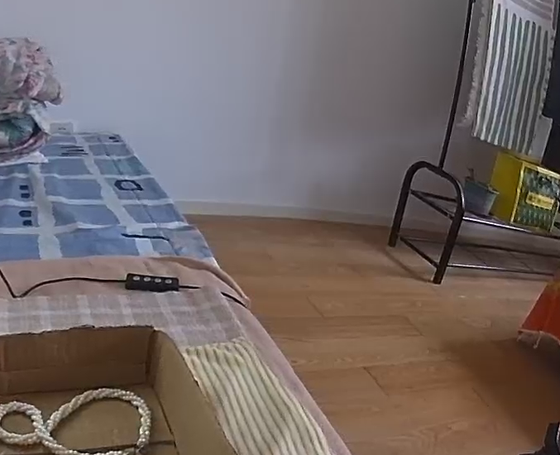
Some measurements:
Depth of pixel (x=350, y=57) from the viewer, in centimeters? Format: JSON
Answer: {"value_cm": 195.4}
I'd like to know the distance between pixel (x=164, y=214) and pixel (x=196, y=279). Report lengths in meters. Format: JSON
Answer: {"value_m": 0.304}
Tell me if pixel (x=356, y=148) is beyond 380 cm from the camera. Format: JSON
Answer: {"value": false}
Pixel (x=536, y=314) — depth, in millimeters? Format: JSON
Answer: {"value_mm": 1486}
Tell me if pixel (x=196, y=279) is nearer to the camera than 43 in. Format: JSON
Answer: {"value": true}
